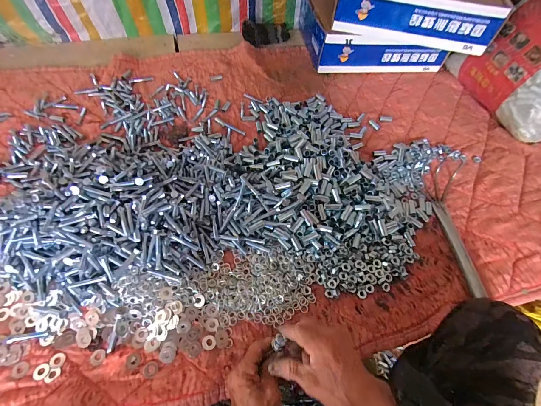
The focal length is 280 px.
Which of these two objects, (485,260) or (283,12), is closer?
(485,260)

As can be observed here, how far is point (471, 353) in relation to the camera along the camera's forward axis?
0.416 metres

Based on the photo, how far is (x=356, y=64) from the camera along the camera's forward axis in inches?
31.52

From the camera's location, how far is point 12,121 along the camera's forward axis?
0.651m

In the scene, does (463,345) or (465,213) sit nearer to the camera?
(463,345)

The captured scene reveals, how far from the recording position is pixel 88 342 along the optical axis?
439 millimetres

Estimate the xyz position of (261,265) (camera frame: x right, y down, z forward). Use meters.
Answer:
(-0.016, 0.115, 0.520)

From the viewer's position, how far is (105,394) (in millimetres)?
395

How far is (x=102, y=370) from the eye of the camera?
1.365ft

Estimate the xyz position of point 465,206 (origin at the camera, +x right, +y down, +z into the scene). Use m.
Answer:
(0.435, 0.008, 0.629)

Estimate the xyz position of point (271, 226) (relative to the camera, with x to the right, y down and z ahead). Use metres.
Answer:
(0.003, 0.043, 0.529)

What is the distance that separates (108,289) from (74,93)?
21.09 inches

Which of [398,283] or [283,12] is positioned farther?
[283,12]

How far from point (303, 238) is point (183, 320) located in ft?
0.818

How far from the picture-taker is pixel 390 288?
52.4 centimetres

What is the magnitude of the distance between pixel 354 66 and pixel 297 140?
0.351 metres

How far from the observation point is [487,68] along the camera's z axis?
69.8cm

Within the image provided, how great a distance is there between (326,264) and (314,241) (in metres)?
0.048

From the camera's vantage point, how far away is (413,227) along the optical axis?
1.908 feet

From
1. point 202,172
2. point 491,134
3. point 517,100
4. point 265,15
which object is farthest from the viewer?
point 265,15

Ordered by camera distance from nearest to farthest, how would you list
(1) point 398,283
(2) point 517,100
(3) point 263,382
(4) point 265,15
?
1. (3) point 263,382
2. (1) point 398,283
3. (2) point 517,100
4. (4) point 265,15

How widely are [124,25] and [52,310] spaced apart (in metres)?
0.787

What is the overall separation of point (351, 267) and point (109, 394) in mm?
427
